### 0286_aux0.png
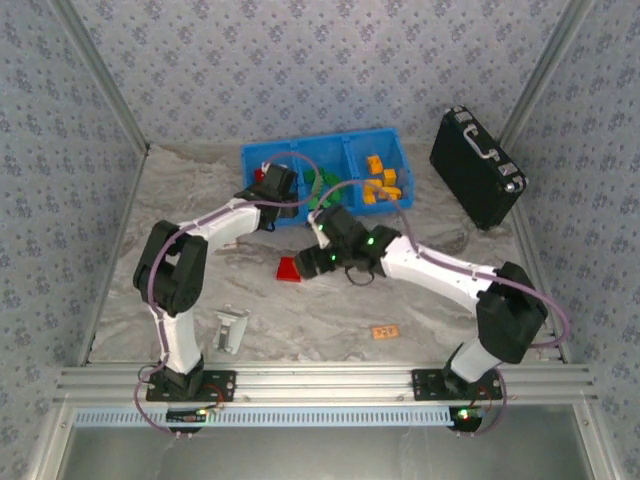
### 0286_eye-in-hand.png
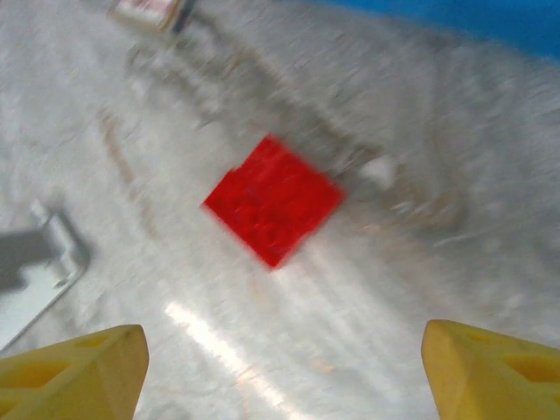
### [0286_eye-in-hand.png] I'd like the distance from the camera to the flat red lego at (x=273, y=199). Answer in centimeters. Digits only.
21

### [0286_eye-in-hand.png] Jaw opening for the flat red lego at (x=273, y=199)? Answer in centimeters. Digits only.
6

